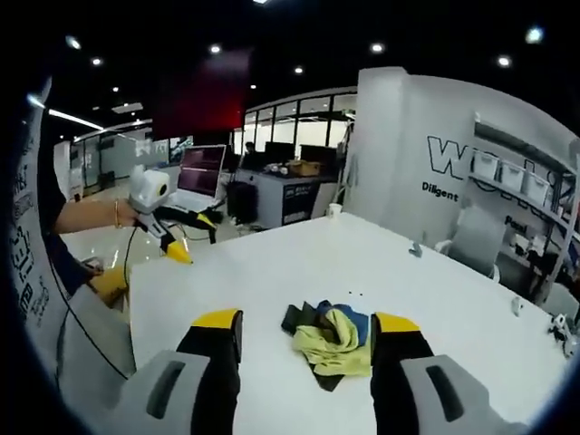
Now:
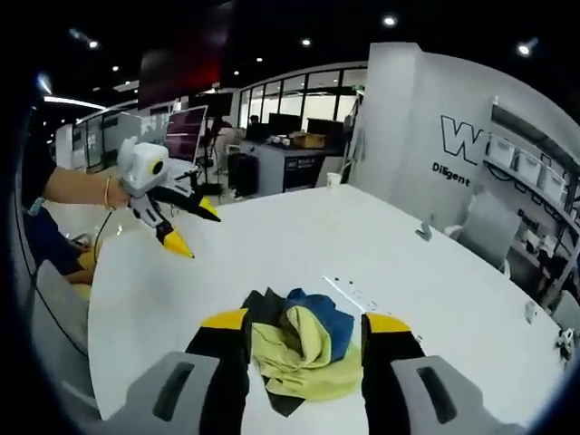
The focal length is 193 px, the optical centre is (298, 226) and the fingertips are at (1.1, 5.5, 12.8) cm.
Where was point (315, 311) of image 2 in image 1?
[344, 312]
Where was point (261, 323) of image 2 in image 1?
[305, 326]
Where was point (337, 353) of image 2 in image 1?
[362, 339]
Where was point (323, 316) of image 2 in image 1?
[349, 315]
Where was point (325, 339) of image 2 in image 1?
[353, 330]
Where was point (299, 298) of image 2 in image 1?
[328, 307]
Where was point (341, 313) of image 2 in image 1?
[358, 314]
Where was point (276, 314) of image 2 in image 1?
[316, 318]
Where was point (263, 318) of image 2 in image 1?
[307, 321]
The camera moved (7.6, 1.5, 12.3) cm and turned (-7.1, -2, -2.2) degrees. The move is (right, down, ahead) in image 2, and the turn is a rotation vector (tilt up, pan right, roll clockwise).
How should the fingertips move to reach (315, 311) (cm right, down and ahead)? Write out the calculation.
Same point in image 1: (344, 312)
Lens distortion: too large to triangulate
Estimated depth: about 27.7 cm
Right of the camera: about 2.5 cm
Down from the camera: about 13.1 cm
From the fingertips = (right, down, depth) - fingertips = (2.5, 13.1, 27.7) - (1.1, 5.5, 12.8) = (1.4, 7.6, 14.9) cm
Between the fingers? no
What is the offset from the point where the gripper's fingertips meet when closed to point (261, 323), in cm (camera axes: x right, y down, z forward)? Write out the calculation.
Same point in image 1: (305, 326)
Lens distortion: too large to triangulate
Estimated depth: about 26.0 cm
Right of the camera: about -5.6 cm
Down from the camera: about 14.8 cm
From the fingertips = (right, down, depth) - fingertips = (-5.6, 14.8, 26.0) - (1.1, 5.5, 12.8) = (-6.7, 9.3, 13.2) cm
Between the fingers? no
